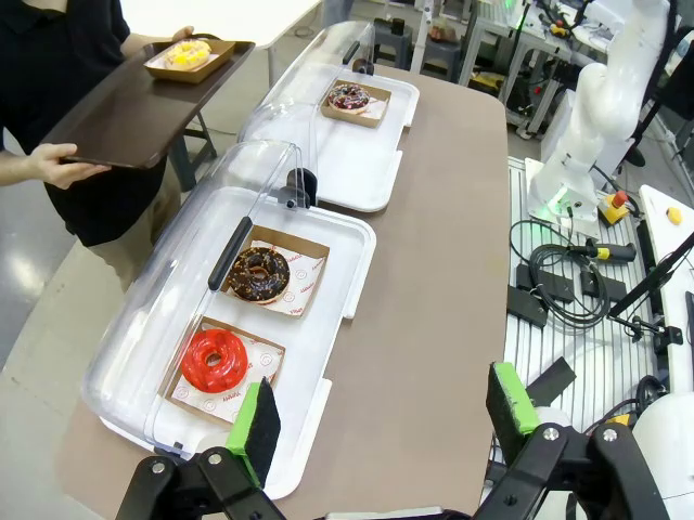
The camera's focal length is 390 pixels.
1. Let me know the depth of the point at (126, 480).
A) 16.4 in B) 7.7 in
A
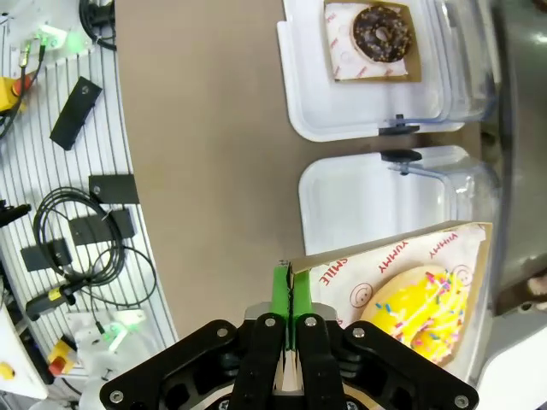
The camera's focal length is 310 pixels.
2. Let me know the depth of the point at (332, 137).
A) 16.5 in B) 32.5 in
A
